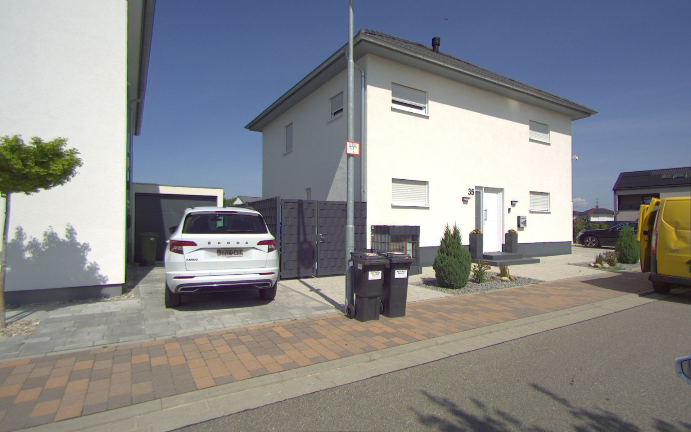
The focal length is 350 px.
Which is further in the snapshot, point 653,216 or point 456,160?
point 456,160

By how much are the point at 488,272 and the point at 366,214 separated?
11.5 feet

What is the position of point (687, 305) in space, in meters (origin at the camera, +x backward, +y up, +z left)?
(-6.37, -1.50, -6.09)

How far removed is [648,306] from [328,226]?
260 inches

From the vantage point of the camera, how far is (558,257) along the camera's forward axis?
12825mm

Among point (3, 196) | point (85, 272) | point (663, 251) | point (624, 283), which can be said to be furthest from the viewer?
point (624, 283)

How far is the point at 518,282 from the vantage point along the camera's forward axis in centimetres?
815

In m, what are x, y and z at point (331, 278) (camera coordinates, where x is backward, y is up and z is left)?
(-8.54, -1.37, 0.40)

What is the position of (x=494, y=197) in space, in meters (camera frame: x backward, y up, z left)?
(-12.76, 0.74, -5.26)

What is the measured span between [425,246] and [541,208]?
6.42 m

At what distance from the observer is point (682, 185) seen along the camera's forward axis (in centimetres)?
4658

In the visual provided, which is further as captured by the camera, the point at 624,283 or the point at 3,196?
the point at 624,283

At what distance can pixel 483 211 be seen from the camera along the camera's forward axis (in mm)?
12451

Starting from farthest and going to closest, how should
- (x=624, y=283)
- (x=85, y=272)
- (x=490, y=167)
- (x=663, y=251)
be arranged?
(x=490, y=167) > (x=624, y=283) > (x=663, y=251) > (x=85, y=272)

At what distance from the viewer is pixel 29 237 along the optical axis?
229 inches

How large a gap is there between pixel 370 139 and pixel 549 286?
551 cm

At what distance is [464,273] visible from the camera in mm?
7860

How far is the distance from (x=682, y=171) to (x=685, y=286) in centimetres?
5660

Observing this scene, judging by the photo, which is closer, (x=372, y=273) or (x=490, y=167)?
(x=372, y=273)

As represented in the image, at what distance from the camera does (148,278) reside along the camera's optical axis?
7975 millimetres

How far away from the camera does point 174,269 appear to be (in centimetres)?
517

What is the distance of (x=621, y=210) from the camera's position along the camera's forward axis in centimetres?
5139

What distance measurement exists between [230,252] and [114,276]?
2.48 meters
